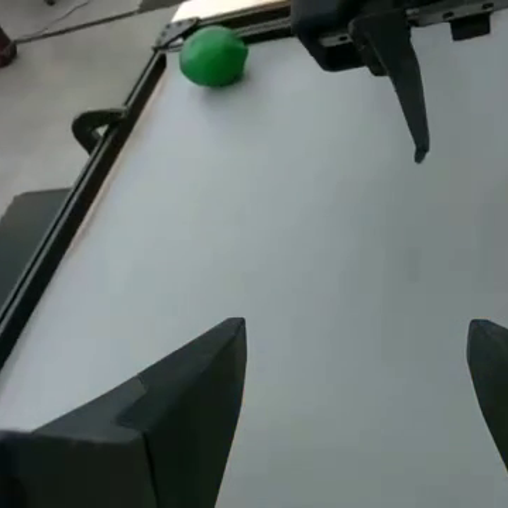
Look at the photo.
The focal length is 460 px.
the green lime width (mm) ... 81
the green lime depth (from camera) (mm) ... 572
